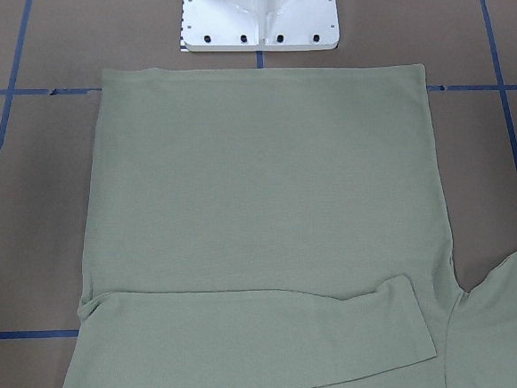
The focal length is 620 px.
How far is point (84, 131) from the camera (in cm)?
95.4
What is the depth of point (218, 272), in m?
0.865
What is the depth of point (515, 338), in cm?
84.2
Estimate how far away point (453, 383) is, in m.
0.809
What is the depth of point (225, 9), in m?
1.048
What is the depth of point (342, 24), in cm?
106.0
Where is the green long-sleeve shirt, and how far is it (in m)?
(280, 326), 0.833 m
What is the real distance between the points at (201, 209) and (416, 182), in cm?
32.6
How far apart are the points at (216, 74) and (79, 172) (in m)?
0.270
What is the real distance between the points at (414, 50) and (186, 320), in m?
0.600
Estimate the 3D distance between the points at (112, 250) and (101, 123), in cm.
21.5
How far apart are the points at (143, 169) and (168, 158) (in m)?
0.042
